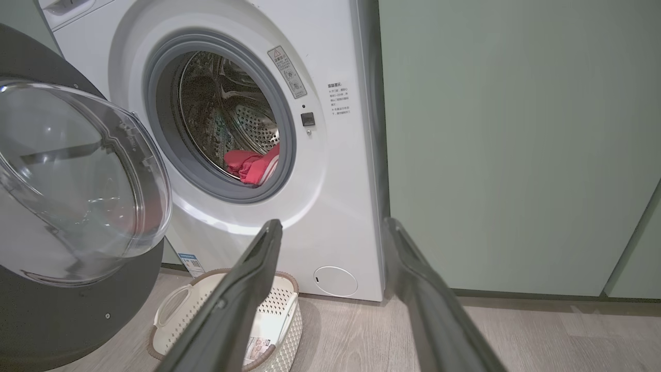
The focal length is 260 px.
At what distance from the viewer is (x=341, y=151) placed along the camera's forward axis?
1.490ft

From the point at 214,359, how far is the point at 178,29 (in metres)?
0.56

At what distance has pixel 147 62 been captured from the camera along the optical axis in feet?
1.57

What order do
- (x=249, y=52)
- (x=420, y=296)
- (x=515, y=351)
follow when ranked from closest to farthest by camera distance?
1. (x=420, y=296)
2. (x=249, y=52)
3. (x=515, y=351)

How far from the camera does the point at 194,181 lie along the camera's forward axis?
0.62 m

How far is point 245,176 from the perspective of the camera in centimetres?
67.4

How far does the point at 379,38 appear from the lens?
1.221 ft

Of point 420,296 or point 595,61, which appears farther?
point 595,61

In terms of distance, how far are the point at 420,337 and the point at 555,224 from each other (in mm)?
536

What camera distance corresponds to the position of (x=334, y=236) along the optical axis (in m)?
0.57

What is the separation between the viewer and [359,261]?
594 millimetres

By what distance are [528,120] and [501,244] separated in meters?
0.24

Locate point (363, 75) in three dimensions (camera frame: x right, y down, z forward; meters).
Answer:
(0.049, -0.204, 0.388)

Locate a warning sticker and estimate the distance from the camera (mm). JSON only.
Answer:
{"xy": [287, 71], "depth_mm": 422}

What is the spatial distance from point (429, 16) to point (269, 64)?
0.834 ft

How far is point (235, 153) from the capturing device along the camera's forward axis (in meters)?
0.67

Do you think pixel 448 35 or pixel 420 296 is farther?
pixel 448 35

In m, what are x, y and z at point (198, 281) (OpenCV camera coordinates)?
(-0.355, 0.193, 0.665)
